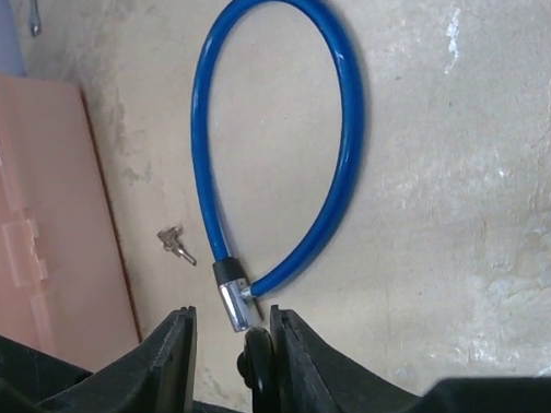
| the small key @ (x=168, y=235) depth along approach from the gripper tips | 0.243 meters |
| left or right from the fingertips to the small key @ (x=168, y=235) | left |
